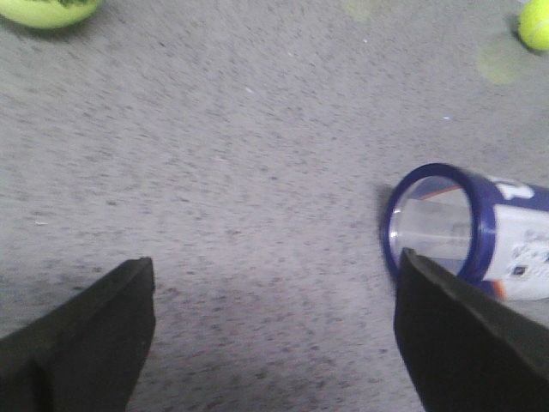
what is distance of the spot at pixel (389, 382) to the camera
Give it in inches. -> roughly 9.1 in
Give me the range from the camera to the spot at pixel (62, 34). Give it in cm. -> roughly 24.2 cm
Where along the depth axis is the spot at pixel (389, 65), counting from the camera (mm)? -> roughly 375 mm
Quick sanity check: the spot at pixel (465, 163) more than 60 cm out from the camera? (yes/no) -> no
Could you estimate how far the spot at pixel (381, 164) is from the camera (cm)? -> roughly 31.0 cm
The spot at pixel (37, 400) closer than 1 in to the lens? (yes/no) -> no
